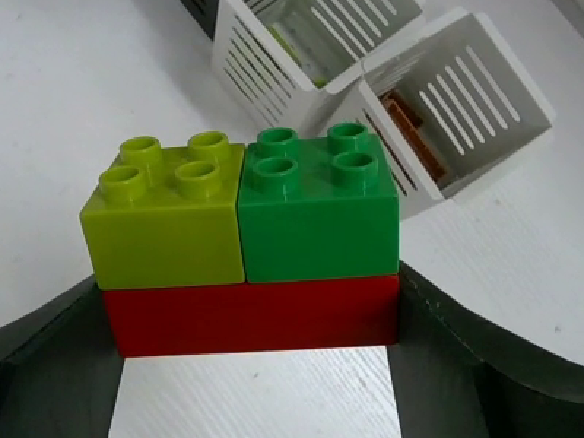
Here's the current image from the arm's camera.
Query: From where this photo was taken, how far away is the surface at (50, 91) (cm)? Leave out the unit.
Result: 35.7
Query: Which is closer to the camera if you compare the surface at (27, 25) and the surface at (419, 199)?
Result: surface at (419, 199)
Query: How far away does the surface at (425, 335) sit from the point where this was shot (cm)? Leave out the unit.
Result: 10.7
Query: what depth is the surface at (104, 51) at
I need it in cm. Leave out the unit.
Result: 36.8
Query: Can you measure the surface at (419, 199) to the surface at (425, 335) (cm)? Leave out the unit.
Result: 19.7
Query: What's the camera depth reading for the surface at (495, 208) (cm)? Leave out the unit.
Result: 40.0
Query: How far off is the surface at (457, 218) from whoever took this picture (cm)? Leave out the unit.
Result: 39.3
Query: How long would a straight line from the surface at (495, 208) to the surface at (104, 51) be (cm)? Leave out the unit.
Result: 28.3
